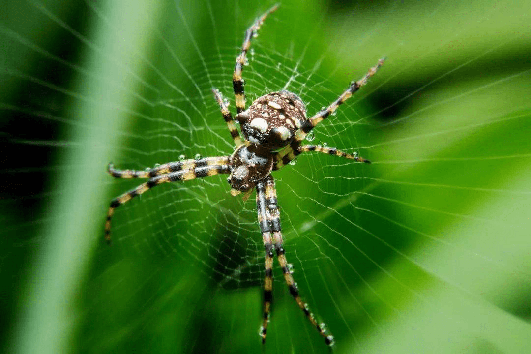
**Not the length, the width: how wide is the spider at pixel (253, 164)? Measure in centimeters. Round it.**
3 centimeters

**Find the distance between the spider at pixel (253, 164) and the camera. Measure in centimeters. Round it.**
6 centimeters

